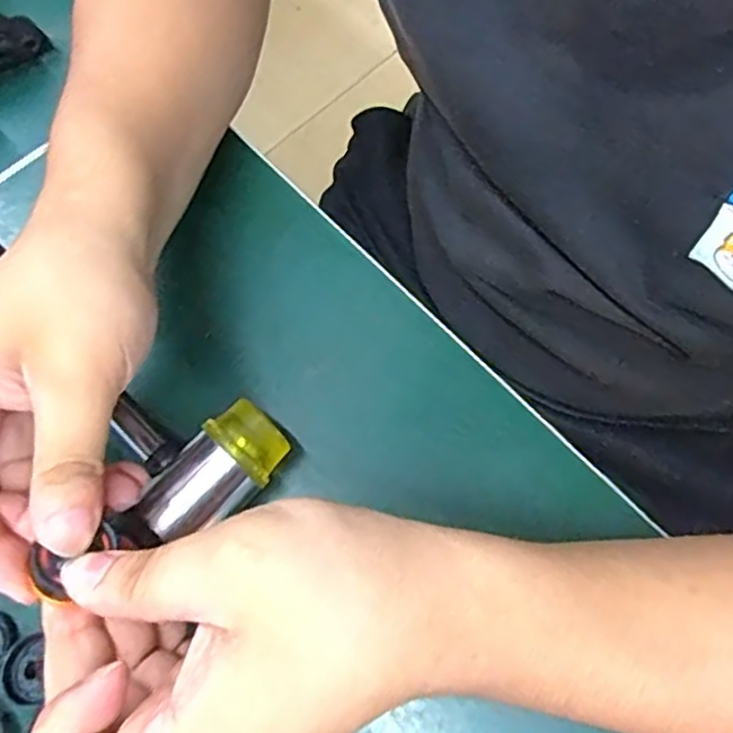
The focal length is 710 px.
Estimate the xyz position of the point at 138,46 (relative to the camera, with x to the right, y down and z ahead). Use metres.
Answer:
(-0.101, -0.142, 0.300)

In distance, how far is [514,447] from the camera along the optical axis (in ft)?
1.04

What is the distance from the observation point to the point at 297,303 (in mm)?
342

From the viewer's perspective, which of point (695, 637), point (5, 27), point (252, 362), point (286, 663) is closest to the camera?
point (286, 663)

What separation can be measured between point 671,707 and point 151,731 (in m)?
0.14

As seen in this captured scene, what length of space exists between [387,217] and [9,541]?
0.34 metres

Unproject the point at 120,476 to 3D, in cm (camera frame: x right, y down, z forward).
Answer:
(-8.6, 3.6, 25.7)

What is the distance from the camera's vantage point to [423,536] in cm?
22.2

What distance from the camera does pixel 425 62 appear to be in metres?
0.33

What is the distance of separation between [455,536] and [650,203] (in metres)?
0.16

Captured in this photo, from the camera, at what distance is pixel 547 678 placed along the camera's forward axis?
0.21 meters

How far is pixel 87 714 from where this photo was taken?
0.20m

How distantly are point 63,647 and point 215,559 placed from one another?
0.07m

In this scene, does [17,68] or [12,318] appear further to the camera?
[17,68]

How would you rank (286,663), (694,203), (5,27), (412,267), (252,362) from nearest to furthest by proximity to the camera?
(286,663) < (694,203) < (252,362) < (5,27) < (412,267)

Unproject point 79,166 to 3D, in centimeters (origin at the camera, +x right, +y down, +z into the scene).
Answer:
(-10.9, -7.7, 26.4)

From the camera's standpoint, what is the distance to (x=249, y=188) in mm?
348

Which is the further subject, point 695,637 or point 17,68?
point 17,68

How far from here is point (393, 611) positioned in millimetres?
206

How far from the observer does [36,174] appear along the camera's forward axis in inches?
14.66

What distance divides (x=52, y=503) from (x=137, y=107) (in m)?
0.16

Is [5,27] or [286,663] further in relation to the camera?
[5,27]

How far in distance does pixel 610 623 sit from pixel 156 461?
0.589ft
